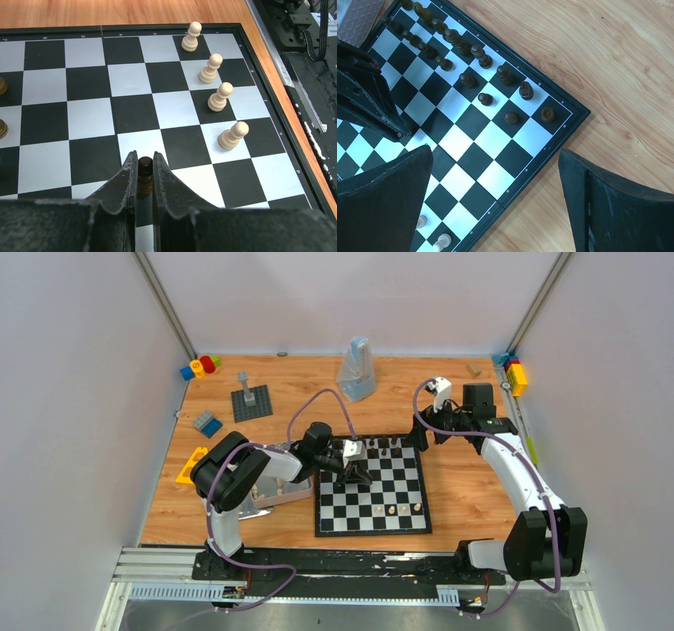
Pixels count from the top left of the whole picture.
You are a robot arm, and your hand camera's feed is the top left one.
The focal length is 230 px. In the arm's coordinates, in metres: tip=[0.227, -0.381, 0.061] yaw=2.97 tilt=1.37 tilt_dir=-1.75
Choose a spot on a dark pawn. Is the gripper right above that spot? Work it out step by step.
Dark pawn: at (145, 172)
Where the gripper would land: (144, 170)
Error right in the image ≈ -0.001 m
Error up in the image ≈ -0.011 m
Image right, in the arm's axes = (cos(yaw), sin(yaw)) = (cos(2.97), sin(2.97)) = (-0.985, 0.171)
Image up, in the arm's axes = (-sin(yaw), cos(yaw)) = (-0.171, -0.985)
Move = error right × image right + error up × image up = -0.001 × (-0.985, 0.171) + (-0.011) × (-0.171, -0.985) = (0.003, 0.011) m
Target = tip + move = (0.227, -0.381) + (0.003, 0.011) = (0.230, -0.370) m
Distance to move = √(0.003² + 0.011²) = 0.011 m
Lined up (within 0.02 m)? 0.011 < 0.02, so yes
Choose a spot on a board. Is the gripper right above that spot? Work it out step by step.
Board: at (89, 112)
Where the gripper would land: (144, 170)
Error right in the image ≈ -0.046 m
Error up in the image ≈ 0.048 m
Image right, in the arm's axes = (cos(yaw), sin(yaw)) = (cos(2.97), sin(2.97)) = (-0.985, 0.171)
Image up, in the arm's axes = (-sin(yaw), cos(yaw)) = (-0.171, -0.985)
Move = error right × image right + error up × image up = -0.046 × (-0.985, 0.171) + 0.048 × (-0.171, -0.985) = (0.037, -0.055) m
Target = tip + move = (0.227, -0.381) + (0.037, -0.055) = (0.264, -0.436) m
Distance to move = √(0.037² + (-0.055)²) = 0.066 m
Lined up (within 0.02 m)? 0.066 ≥ 0.02, so no
